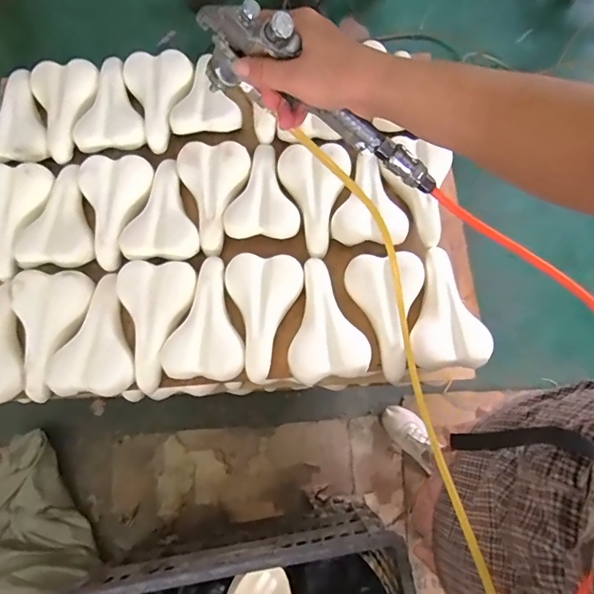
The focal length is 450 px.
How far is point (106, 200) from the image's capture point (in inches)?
37.86

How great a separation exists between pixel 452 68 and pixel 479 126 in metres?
0.046

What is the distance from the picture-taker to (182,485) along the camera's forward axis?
3.845 feet

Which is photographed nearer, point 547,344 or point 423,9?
point 547,344

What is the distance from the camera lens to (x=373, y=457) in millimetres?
1189

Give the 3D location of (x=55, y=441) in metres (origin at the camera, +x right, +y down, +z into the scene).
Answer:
(-0.640, 0.385, 1.222)

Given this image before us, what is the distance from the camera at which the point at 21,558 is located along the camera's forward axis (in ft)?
3.444

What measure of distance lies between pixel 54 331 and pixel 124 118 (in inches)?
19.66

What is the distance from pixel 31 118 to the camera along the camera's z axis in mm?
1032

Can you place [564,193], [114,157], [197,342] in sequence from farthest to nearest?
1. [114,157]
2. [197,342]
3. [564,193]

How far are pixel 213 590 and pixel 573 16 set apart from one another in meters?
2.011

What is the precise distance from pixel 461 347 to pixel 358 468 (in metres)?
0.512

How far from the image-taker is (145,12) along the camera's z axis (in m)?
1.673

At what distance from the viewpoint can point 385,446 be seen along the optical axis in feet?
3.937

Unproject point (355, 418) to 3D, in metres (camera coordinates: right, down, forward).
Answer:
(0.160, 0.331, 1.224)

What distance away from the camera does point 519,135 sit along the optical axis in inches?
12.67

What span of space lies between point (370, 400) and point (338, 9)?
4.315 ft

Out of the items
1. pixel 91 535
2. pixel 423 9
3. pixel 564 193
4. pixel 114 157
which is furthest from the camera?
pixel 423 9

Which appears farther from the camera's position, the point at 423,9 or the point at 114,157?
the point at 423,9

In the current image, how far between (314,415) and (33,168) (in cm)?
90.4

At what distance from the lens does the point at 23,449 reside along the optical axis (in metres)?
1.156

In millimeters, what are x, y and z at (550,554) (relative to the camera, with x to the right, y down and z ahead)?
(241, 245, 417)

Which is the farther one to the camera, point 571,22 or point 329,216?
point 571,22
